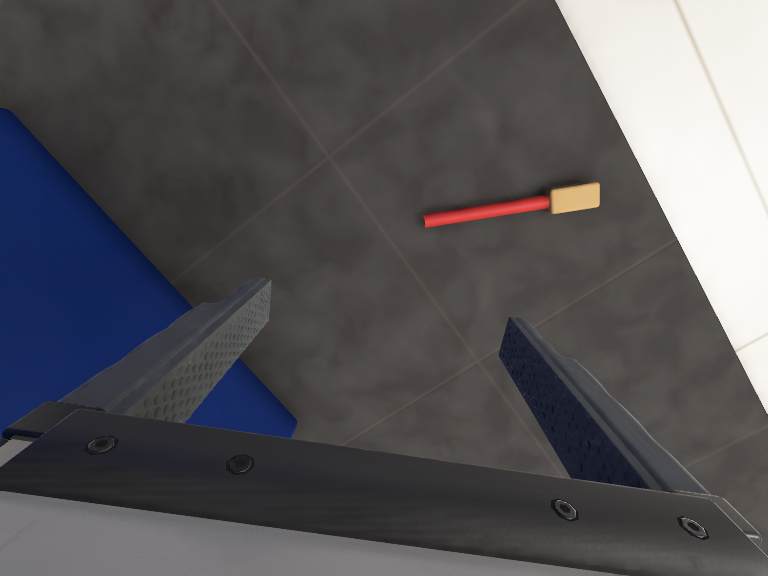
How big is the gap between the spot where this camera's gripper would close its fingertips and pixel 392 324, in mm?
178

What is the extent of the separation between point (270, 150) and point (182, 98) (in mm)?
83

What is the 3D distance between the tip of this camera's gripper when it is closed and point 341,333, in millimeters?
188

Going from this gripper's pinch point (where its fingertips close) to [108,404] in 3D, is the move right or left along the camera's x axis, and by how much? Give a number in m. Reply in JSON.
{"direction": "left", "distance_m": 0.068}

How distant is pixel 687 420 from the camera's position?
413mm

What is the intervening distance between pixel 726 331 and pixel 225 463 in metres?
0.50

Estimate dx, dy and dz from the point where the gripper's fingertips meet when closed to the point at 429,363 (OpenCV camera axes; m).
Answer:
(0.045, 0.062, 0.189)

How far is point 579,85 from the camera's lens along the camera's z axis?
31.9 centimetres

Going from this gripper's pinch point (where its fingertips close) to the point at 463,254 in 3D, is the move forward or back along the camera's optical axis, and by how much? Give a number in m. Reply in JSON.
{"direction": "forward", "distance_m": 0.155}

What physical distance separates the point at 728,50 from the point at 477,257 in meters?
0.27

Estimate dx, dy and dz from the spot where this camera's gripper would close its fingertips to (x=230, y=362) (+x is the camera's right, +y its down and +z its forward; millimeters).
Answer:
(-65, 14, -52)

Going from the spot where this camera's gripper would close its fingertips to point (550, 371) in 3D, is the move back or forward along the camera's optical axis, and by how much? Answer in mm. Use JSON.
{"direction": "back", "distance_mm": 56}

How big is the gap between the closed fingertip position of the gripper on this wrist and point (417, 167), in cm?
18.4

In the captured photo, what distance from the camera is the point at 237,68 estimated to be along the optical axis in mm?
318

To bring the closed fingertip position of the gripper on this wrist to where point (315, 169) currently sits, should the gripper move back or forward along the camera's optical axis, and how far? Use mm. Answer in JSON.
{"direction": "forward", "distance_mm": 133}

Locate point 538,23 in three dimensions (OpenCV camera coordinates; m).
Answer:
(0.125, -0.213, 0.306)

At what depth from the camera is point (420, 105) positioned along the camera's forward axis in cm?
32.5

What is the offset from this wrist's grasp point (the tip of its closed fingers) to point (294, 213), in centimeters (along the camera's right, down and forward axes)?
(-8.5, -8.6, 14.5)

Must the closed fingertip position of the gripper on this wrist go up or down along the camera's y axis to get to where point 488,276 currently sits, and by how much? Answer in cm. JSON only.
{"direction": "up", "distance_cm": 2.8}

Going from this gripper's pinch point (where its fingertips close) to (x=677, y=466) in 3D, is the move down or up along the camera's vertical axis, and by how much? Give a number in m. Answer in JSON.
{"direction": "down", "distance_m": 0.032}
